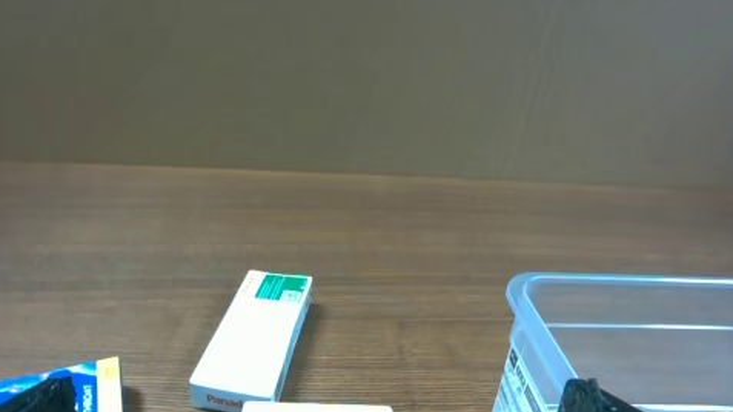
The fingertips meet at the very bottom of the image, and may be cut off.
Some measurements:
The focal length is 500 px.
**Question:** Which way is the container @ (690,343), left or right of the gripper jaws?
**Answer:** Right.

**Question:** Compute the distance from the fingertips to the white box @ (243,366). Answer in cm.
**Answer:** 22 centimetres.

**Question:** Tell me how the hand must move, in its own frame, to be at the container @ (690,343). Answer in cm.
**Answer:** Right by 22 centimetres / down by 12 centimetres / forward by 17 centimetres.

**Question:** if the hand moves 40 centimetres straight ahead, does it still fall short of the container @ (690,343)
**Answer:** No.

